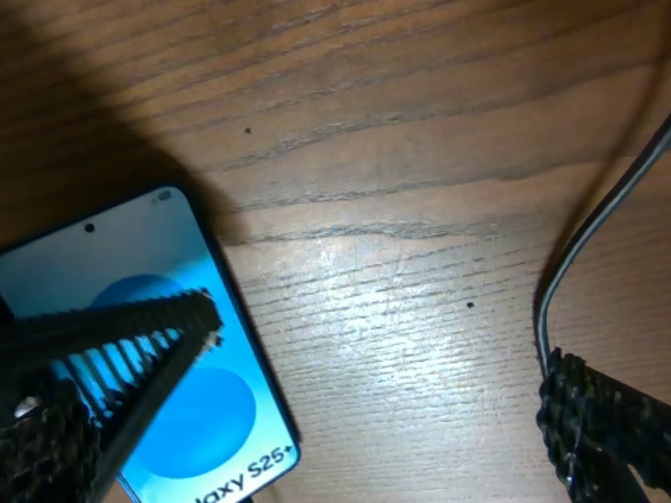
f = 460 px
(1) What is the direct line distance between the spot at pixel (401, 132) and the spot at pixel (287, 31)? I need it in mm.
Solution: 50 millimeters
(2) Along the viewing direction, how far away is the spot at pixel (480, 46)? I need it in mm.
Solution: 145 millimeters
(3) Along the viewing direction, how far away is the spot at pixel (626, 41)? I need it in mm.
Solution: 143 millimeters
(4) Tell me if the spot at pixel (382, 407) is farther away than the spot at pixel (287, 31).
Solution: yes
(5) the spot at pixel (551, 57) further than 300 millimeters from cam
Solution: no
